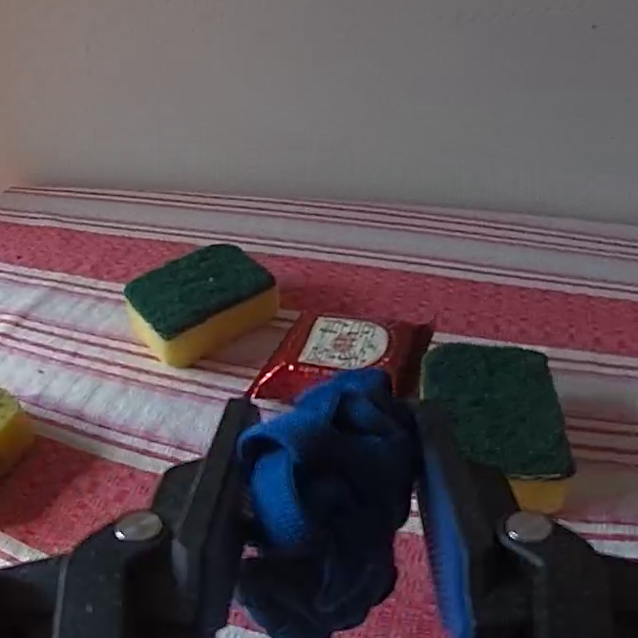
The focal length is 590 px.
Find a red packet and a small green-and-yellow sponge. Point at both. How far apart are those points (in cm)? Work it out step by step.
Red packet: pixel (320, 348), depth ≈ 25.0 cm
Small green-and-yellow sponge: pixel (208, 295), depth ≈ 27.8 cm
Gap across the image ≈ 5.9 cm
Depth gap = 27.8 - 25.0 = 2.8 cm
Straight-line distance = √(gap across the image² + depth gap²) = √(5.9² + 2.8²) = 6.5 cm
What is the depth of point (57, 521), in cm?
20.0
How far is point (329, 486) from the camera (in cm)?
8.9
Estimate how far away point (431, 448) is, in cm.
9.9
